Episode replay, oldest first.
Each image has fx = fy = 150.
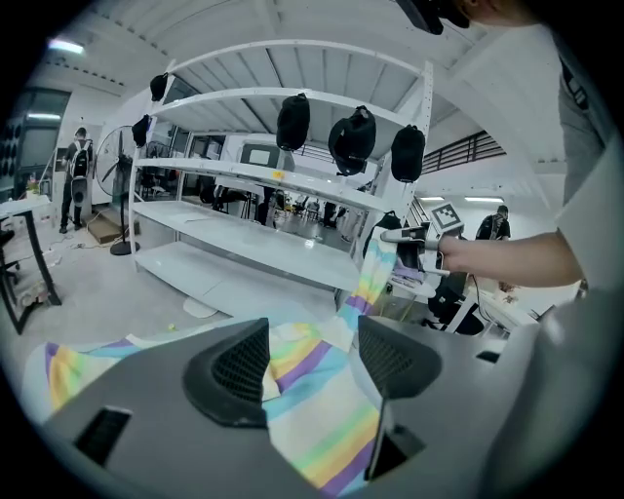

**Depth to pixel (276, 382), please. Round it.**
18 cm.

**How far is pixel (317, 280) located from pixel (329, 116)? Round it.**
88 cm.

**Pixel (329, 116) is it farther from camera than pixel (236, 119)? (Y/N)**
N.

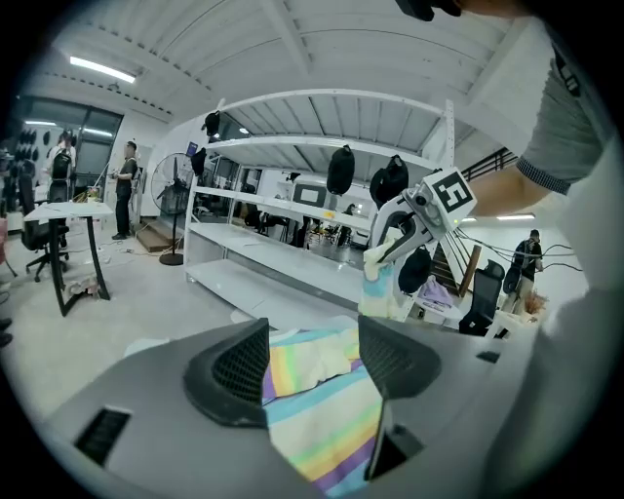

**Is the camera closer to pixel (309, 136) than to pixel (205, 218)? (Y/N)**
Y.

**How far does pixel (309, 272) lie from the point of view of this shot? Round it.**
96 cm.

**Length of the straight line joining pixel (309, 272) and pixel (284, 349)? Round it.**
68 cm.

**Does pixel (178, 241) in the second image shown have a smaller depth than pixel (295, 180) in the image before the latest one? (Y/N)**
N.

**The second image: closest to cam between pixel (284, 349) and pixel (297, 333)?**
Pixel (284, 349).

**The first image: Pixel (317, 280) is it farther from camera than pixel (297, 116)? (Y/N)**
Y.

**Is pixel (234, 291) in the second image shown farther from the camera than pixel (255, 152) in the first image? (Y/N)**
Y.

